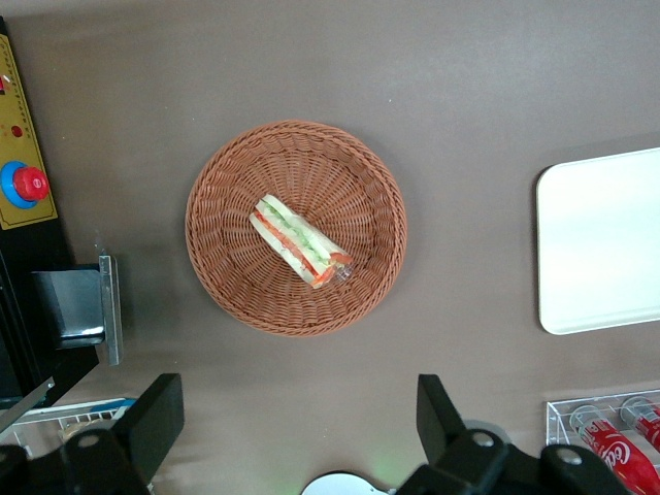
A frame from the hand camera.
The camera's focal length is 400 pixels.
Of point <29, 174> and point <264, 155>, point <29, 174> is higher.
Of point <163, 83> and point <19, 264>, point <163, 83> is lower.
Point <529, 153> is 0 mm above the table.
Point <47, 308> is 77 mm above the table.
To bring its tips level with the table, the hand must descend 430 mm.
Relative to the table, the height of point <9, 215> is 94 mm.
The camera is 572 mm above the table.
